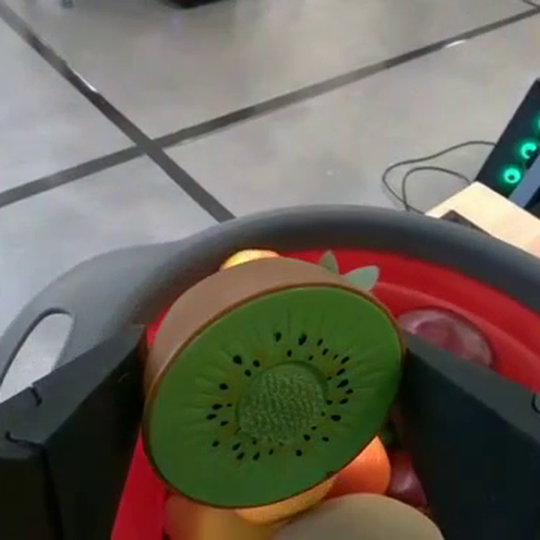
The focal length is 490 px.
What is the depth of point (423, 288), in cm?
19.3
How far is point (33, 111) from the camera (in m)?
2.049
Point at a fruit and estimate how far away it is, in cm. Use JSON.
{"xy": [363, 516], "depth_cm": 11.5}
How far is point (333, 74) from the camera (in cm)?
257.5
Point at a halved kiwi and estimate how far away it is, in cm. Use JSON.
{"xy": [273, 368], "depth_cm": 8.2}
